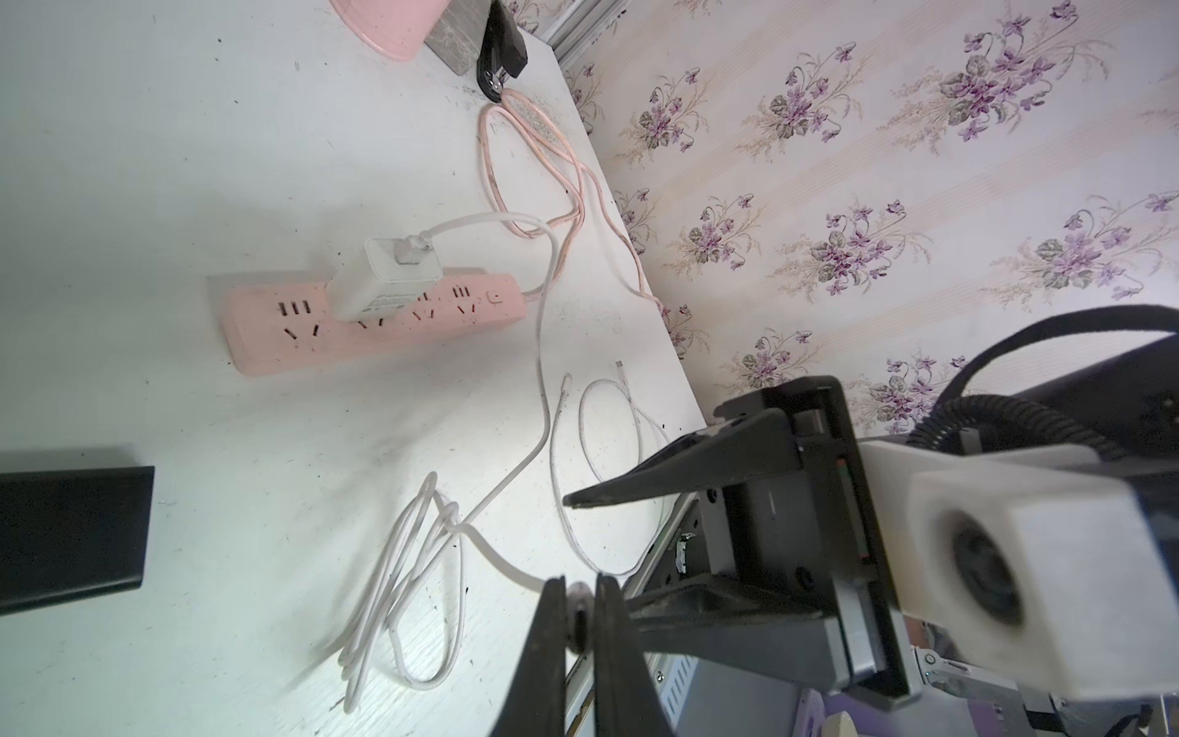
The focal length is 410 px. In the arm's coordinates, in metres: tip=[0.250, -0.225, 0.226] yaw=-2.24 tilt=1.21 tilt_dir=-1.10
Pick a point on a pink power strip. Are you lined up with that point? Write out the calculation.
Pink power strip: pixel (383, 327)
Where the gripper would land, going straight down: (280, 617)
Gap right in the picture ≈ 0.000 m
Gap up in the picture ≈ 0.161 m
Picture right, in the arm's axes = (cos(yaw), sin(yaw)) = (cos(-2.24), sin(-2.24)) = (-0.620, -0.784)
Picture up, in the arm's axes = (-sin(yaw), cos(yaw)) = (0.784, -0.620)
Move = gap right × picture right + gap up × picture up = 0.000 × (-0.620, -0.784) + 0.161 × (0.784, -0.620) = (0.126, -0.100) m
New position = tip + move = (0.250, -0.225) + (0.126, -0.100) = (0.376, -0.325) m
Length of the move = √(0.126² + (-0.100)²) = 0.161 m
Lined up (within 0.02 m)? 0.161 ≥ 0.02, so no
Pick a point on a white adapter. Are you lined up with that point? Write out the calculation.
White adapter: pixel (383, 278)
Where the gripper would land, going straight down: (280, 617)
Gap right in the picture ≈ -0.024 m (measured parallel to the ground, though from here the point appears right of the landing spot)
Gap up in the picture ≈ 0.150 m
Picture right, in the arm's axes = (cos(yaw), sin(yaw)) = (cos(-2.24), sin(-2.24)) = (-0.620, -0.784)
Picture up, in the arm's axes = (-sin(yaw), cos(yaw)) = (0.784, -0.620)
Move = gap right × picture right + gap up × picture up = -0.024 × (-0.620, -0.784) + 0.150 × (0.784, -0.620) = (0.132, -0.074) m
New position = tip + move = (0.250, -0.225) + (0.132, -0.074) = (0.382, -0.299) m
Length of the move = √(0.132² + (-0.074)²) = 0.151 m
Lined up (within 0.02 m)? 0.151 ≥ 0.02, so no
